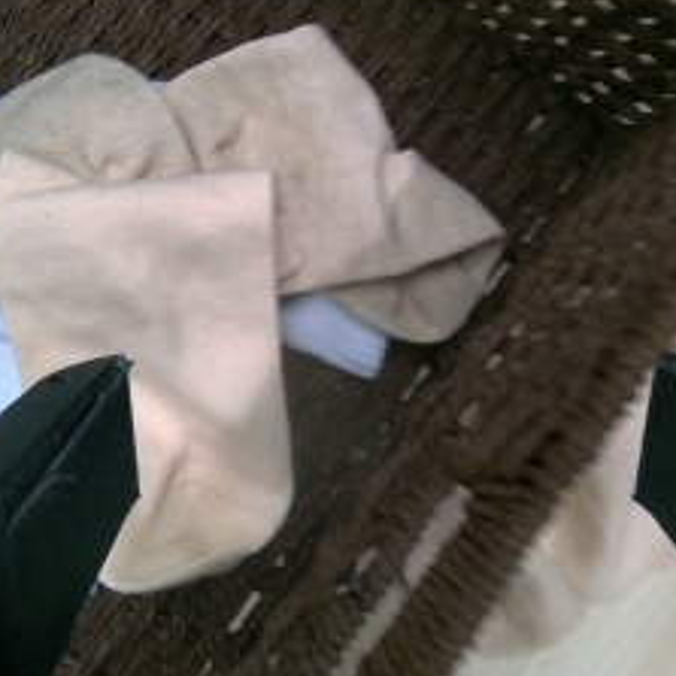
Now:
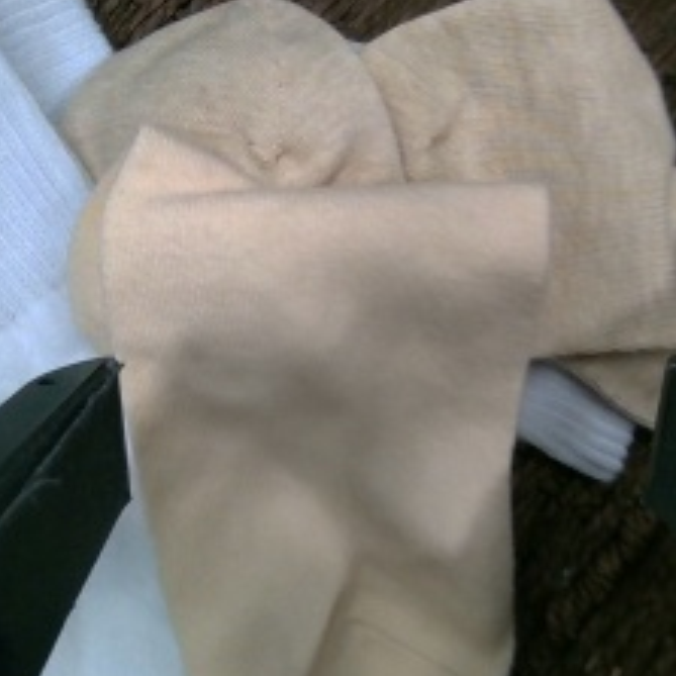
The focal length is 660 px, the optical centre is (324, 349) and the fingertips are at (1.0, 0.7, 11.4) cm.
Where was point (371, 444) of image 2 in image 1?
[176, 348]
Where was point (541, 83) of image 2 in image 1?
[289, 102]
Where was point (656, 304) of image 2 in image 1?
[377, 247]
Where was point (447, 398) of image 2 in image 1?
[224, 315]
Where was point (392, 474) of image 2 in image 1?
[194, 369]
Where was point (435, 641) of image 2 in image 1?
[241, 489]
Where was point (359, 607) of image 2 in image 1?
[191, 472]
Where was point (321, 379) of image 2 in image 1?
[137, 306]
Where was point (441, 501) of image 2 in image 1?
[230, 387]
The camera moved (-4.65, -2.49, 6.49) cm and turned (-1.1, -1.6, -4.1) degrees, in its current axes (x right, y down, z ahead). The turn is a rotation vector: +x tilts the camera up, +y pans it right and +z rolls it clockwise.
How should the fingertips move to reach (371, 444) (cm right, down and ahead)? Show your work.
Match in image 1: (176, 348)
Lens distortion: small
Without the rotation = (176, 348) rotated by (1.1, 1.6, 4.1) degrees = (196, 326)
Parallax in x = 196 − 371 = -175 px
Pixels from centre = 196 − 324 = -128 px
Depth = (focal length × move right − pixels from centre × move ahead) ÷ parallax = (660 × (-4.65) − (-128) × 6.49) ÷ (-175) = (-3069 − (-830.72)) ÷ (-175) = -2238.28 ÷ (-175) = 12.8 cm
Right of the camera = (x − centre x) × depth ÷ focal length = (371 − 324) × 12.8 ÷ 660 = 0.9 cm
Down from the camera = (y − centre y) × depth ÷ focal length = (444 − 349) × 12.8 ÷ 660 = 1.8 cm
Offset = (right, down, depth) − fingertips = (0.9, 1.8, 12.8) − (1.0, 0.7, 11.4) = (-0.1, 1.1, 1.4) cm
Between the fingers? maybe
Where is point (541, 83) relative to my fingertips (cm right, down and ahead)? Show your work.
Match in image 1: (289, 102)
Lens distortion: small
Without the rotation = (289, 102) rotated by (1.1, 1.6, 4.1) degrees = (326, 86)
Parallax in x = 326 − 541 = -215 px
Pixels from centre = 326 − 324 = 2 px
Depth = (focal length × move right − pixels from centre × move ahead) ÷ parallax = (660 × (-4.65) − 2 × 6.49) ÷ (-215) = (-3069 − 12.98) ÷ (-215) = -3081.98 ÷ (-215) = 14.3 cm
Right of the camera = (x − centre x) × depth ÷ focal length = (541 − 324) × 14.3 ÷ 660 = 4.7 cm
Down from the camera = (y − centre y) × depth ÷ focal length = (83 − 349) × 14.3 ÷ 660 = -5.8 cm
Offset = (right, down, depth) − fingertips = (4.7, -5.8, 14.3) − (1.0, 0.7, 11.4) = (3.7, -6.5, 2.9) cm
Between the fingers? no
